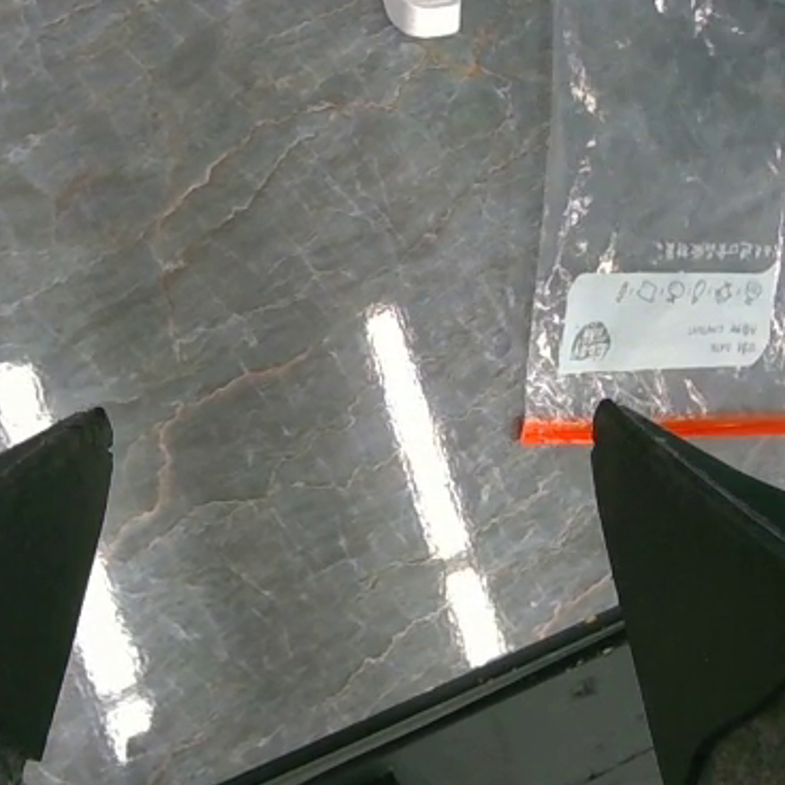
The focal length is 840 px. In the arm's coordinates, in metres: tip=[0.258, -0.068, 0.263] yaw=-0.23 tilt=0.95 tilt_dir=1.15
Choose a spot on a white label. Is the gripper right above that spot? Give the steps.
White label: at (628, 321)
Where the gripper would land: (220, 388)
Offset right in the image ≈ 0.220 m
Offset up in the image ≈ 0.034 m
Image right, in the arm's axes = (cos(yaw), sin(yaw)) = (cos(-0.23), sin(-0.23)) = (0.974, -0.228)
Image up, in the arm's axes = (-sin(yaw), cos(yaw)) = (0.228, 0.974)
Move = offset right · image right + offset up · image up = 0.220 · (0.974, -0.228) + 0.034 · (0.228, 0.974) = (0.222, -0.017) m
New position = tip + move = (0.258, -0.068) + (0.222, -0.017) = (0.480, -0.085) m
Distance to move = √(0.222² + (-0.017)²) = 0.223 m
Lined up (within 0.02 m)? 0.223 ≥ 0.02, so no
